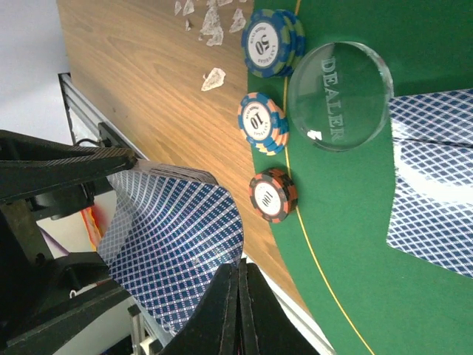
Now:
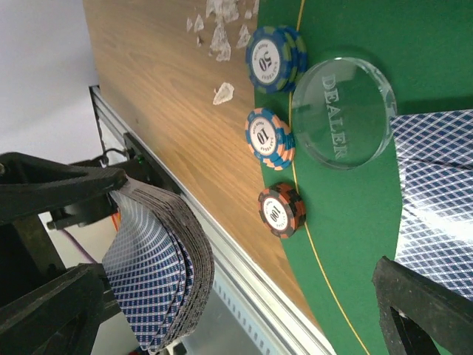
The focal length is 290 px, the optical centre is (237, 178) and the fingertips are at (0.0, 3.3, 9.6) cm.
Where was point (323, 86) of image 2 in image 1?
[322, 69]
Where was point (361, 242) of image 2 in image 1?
[353, 223]
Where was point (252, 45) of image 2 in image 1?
[249, 28]
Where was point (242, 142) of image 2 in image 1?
[232, 128]
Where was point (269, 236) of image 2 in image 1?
[258, 222]
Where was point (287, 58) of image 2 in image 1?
[286, 42]
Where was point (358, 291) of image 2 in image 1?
[349, 271]
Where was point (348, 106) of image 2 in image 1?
[347, 88]
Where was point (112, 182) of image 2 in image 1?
[124, 161]
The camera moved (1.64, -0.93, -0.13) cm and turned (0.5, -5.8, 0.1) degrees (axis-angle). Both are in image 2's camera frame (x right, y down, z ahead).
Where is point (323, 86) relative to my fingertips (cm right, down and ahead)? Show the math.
In image 1: (322, 69)
Lens distortion: small
Without the rotation = (322, 69) rotated by (-0.5, 5.8, -0.1) degrees = (354, 68)
Shift in x = 354 − 323 = 31 px
Pixels from centre = 354 − 237 = 117 px
Depth = (focal length × move right − pixels from centre × move ahead) / shift = (290 × 1.64 − 117 × (-0.13)) / 31 = (475.6 − (-15.21)) / 31 = 490.81 / 31 = 15.8 cm
Right of the camera = (x − centre x) × depth / focal length = (323 − 237) × 15.8 / 290 = 4.7 cm
Down from the camera = (y − centre y) × depth / focal length = (86 − 178) × 15.8 / 290 = -5.0 cm
Offset = (right, down, depth) − fingertips = (4.7, -5.0, 15.8) − (0.0, 3.3, 9.6) = (4.7, -8.3, 6.2) cm
Is that point where the fingertips would close? no
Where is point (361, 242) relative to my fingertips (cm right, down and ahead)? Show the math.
In image 1: (353, 223)
Lens distortion: small
Without the rotation = (353, 223) rotated by (-0.5, 5.8, -0.1) degrees = (389, 228)
Shift in x = 389 − 361 = 28 px
Pixels from centre = 389 − 237 = 152 px
Depth = (focal length × move right − pixels from centre × move ahead) / shift = (290 × 1.64 − 152 × (-0.13)) / 28 = (475.6 − (-19.76)) / 28 = 495.36 / 28 = 17.7 cm
Right of the camera = (x − centre x) × depth / focal length = (361 − 237) × 17.7 / 290 = 7.6 cm
Down from the camera = (y − centre y) × depth / focal length = (242 − 178) × 17.7 / 290 = 3.9 cm
Offset = (right, down, depth) − fingertips = (7.6, 3.9, 17.7) − (0.0, 3.3, 9.6) = (7.6, 0.6, 8.1) cm
Is that point where the fingertips would close? no
